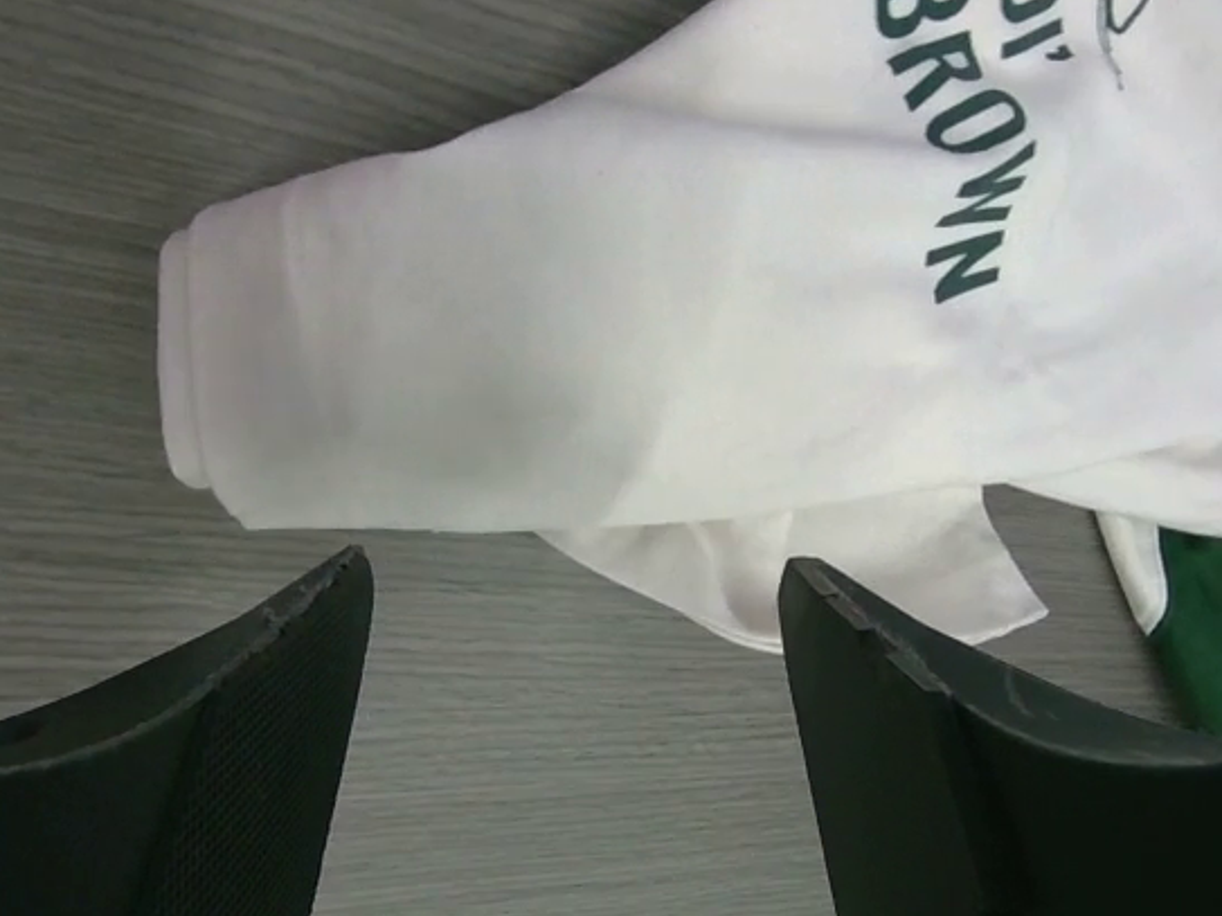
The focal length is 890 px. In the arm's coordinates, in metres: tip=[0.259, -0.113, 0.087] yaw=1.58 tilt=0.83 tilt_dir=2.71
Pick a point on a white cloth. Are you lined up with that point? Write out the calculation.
White cloth: at (944, 219)
Going straight down, the gripper lands at: (492, 516)
Error right in the image ≈ 0.111 m
Error up in the image ≈ 0.067 m
Image right, in the arm's axes = (cos(yaw), sin(yaw)) = (cos(1.58), sin(1.58)) = (-0.009, 1.000)
Image up, in the arm's axes = (-sin(yaw), cos(yaw)) = (-1.000, -0.009)
Move = error right × image right + error up × image up = 0.111 × (-0.009, 1.000) + 0.067 × (-1.000, -0.009) = (-0.068, 0.110) m
Target = tip + move = (0.259, -0.113) + (-0.068, 0.110) = (0.191, -0.003) m
Distance to move = √((-0.068)² + 0.110²) = 0.129 m
Lined up (within 0.02 m)? 0.129 ≥ 0.02, so no
